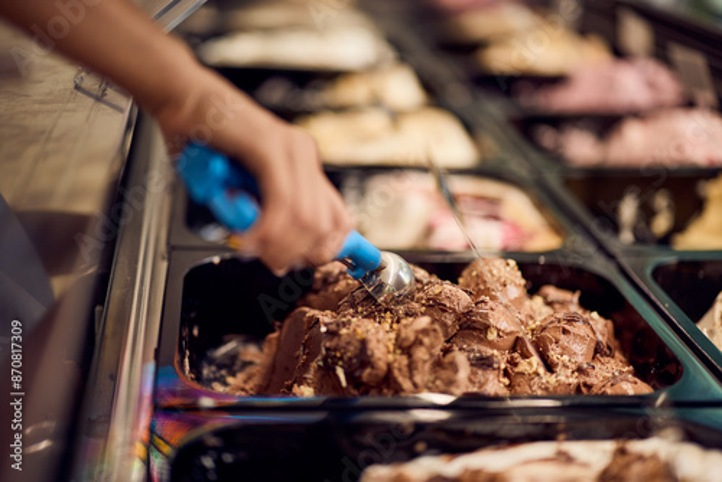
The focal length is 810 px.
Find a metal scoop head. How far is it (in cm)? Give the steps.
Location: (390, 280)
Edges: (376, 299), (405, 261)
Apparent span = √((405 - 376)² + (299 - 261)²) = 48 px
Actual span ≈ 3.9 cm
Distance = focal length × actual span / apparent span = 810 × 3.9 / 48 = 65.8 cm
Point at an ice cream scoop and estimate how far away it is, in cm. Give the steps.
Location: (246, 209)
Edges: (179, 163), (413, 290)
Apparent span = √((413 - 179)² + (290 - 163)²) = 266 px
Actual span ≈ 16.6 cm
Distance = focal length × actual span / apparent span = 810 × 16.6 / 266 = 50.5 cm
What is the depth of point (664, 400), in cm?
66.2
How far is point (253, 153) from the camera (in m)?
0.500
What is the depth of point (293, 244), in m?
0.501
